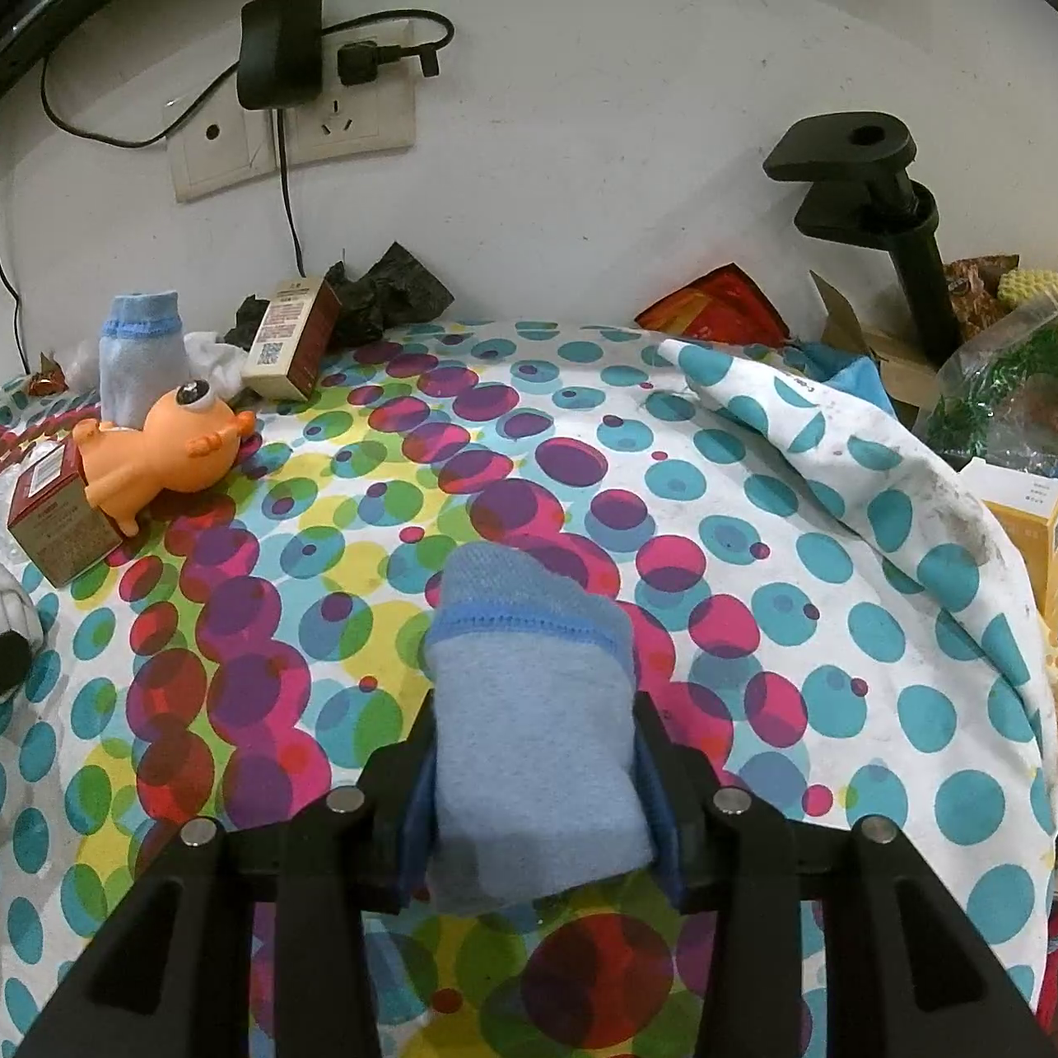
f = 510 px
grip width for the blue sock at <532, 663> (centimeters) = 4
